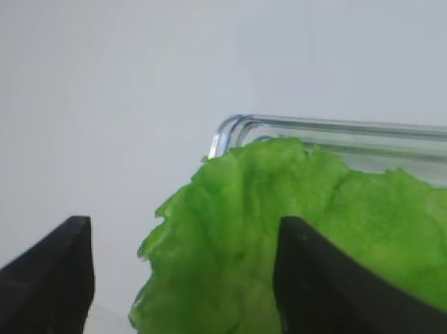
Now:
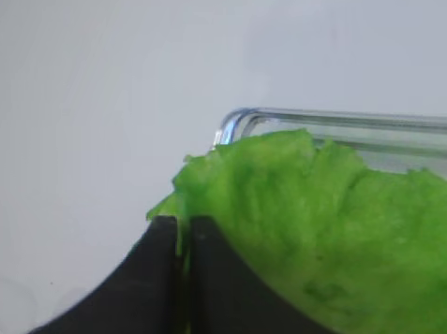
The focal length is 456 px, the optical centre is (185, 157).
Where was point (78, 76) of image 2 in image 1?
[73, 88]
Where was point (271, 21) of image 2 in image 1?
[257, 35]
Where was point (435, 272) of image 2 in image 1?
[410, 256]
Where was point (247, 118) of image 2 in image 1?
[242, 123]
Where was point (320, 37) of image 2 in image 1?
[303, 50]
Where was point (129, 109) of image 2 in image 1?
[125, 119]
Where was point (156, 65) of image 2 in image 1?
[149, 77]
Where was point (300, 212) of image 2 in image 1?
[291, 208]
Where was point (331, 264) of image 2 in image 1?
hidden
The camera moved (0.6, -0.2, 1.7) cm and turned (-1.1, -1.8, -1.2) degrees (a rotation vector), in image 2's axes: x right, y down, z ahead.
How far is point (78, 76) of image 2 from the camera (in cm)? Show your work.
Same point in image 1: (73, 88)
Lens distortion: small
Without the rotation = (73, 88) rotated by (1.1, 1.8, 1.2) degrees = (89, 77)
Disparity in x = 89 - 78 = 11 px
Pixels from centre = 89 - 185 = -96 px
Depth = (focal length * move right - pixels from centre * move ahead) / disparity = (456 * 0.6 - (-96) * 1.7) / 11 = (273.6 - (-163.2)) / 11 = 436.8 / 11 = 39.7 cm
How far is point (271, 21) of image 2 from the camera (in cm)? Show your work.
Same point in image 1: (257, 35)
Lens distortion: small
Without the rotation = (257, 35) rotated by (1.1, 1.8, 1.2) degrees = (275, 27)
Disparity in y = 27 - 21 = 6 px, too small to triangulate
Depth by eye: about 25.9 cm
